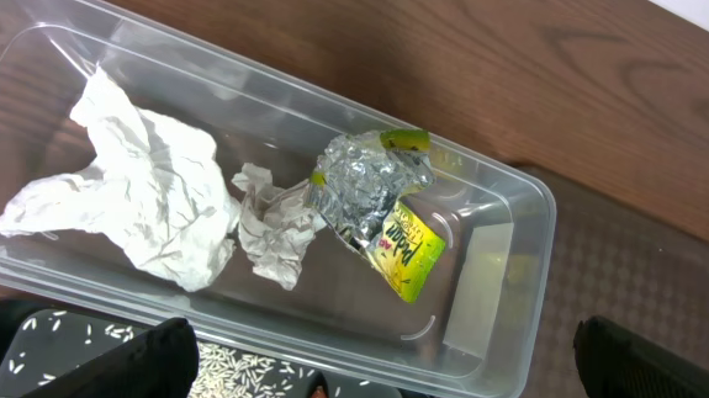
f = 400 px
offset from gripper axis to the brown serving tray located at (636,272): right 0.236 meters, then down 0.154 meters
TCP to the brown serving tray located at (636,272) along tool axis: 0.232 meters
